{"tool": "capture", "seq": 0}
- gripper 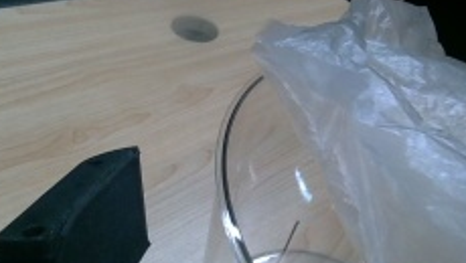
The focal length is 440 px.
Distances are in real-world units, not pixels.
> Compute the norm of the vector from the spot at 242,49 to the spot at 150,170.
Measured in 3D, the distance from the spot at 242,49 to the spot at 150,170 is 19.5 cm.
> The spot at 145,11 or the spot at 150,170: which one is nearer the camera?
The spot at 145,11 and the spot at 150,170 differ in depth, and the closer of them is the spot at 150,170.
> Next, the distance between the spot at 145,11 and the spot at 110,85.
The estimated distance from the spot at 110,85 to the spot at 145,11 is 13.0 cm.
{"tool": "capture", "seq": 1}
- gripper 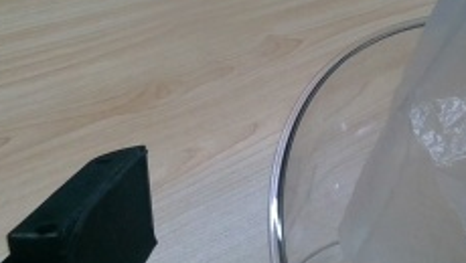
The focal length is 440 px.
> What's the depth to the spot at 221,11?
The camera sees the spot at 221,11 at a depth of 39.1 cm.
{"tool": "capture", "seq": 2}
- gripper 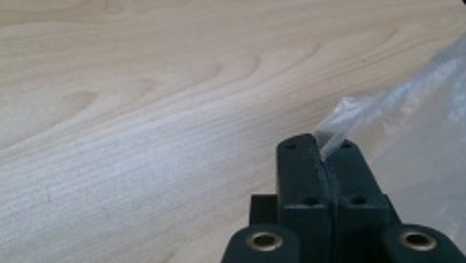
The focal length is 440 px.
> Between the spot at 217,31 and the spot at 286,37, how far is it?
Measured point to point, the spot at 286,37 and the spot at 217,31 are 5.8 cm apart.
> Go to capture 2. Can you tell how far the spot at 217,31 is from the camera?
The range from the camera to the spot at 217,31 is 30.5 cm.
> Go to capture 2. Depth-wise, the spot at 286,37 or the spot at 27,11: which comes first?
Between the spot at 286,37 and the spot at 27,11, the one closer to the camera is the spot at 27,11.
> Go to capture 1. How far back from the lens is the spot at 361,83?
In camera coordinates, the spot at 361,83 has a depth of 34.4 cm.
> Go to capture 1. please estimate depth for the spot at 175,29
The camera sees the spot at 175,29 at a depth of 37.3 cm.
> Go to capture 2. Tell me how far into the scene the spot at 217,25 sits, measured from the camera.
From where the picture was taken, the spot at 217,25 is about 30.8 cm away.
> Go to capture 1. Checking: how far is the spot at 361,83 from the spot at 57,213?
A straight line from the spot at 361,83 to the spot at 57,213 would be 30.4 cm long.
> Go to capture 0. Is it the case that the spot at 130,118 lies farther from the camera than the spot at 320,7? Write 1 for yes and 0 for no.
0
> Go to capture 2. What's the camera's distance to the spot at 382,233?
The range from the camera to the spot at 382,233 is 7.3 cm.
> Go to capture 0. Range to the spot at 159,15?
As far as I can tell, the spot at 159,15 is 47.9 cm from the camera.
